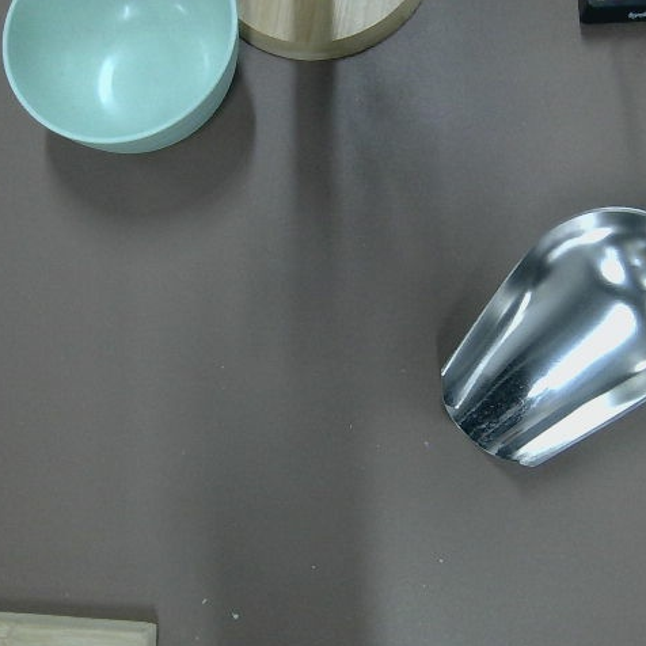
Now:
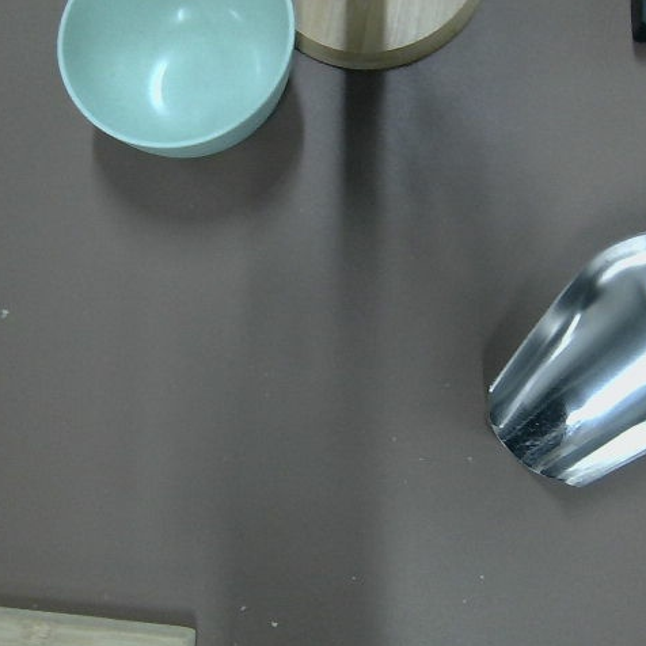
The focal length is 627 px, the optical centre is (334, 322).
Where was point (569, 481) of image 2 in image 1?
[523, 461]
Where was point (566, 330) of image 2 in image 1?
[518, 308]
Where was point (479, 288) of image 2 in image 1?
[433, 273]
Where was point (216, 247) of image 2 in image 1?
[170, 241]
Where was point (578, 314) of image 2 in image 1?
[529, 292]
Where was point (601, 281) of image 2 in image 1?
[551, 259]
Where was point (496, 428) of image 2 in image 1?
[450, 410]
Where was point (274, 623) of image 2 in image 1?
[235, 615]
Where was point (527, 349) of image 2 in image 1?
[478, 330]
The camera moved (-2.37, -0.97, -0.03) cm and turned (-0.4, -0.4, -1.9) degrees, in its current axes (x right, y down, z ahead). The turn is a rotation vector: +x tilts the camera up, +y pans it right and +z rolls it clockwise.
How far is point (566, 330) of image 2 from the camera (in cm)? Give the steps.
Match in image 1: (518, 308)
Lens distortion: small
Corrected for the turn = (518, 308) rotated by (0.4, 0.4, 1.9) degrees = (523, 310)
Disparity in x = 523 - 566 = -43 px
Pixels from centre = 523 - 334 = 189 px
Depth = (focal length · move right - pixels from centre · move ahead) / disparity = (627 · (-2.37) - 189 · (-0.03)) / (-43) = (-1485.99 - (-5.67)) / (-43) = -1480.32 / (-43) = 34.4 cm
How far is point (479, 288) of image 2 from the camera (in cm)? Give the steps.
Match in image 1: (433, 273)
Lens distortion: small
Corrected for the turn = (433, 273) rotated by (0.4, 0.4, 1.9) degrees = (439, 272)
Disparity in x = 439 - 479 = -40 px
Pixels from centre = 439 - 334 = 105 px
Depth = (focal length · move right - pixels from centre · move ahead) / disparity = (627 · (-2.37) - 105 · (-0.03)) / (-40) = (-1485.99 - (-3.15)) / (-40) = -1482.84 / (-40) = 37.1 cm
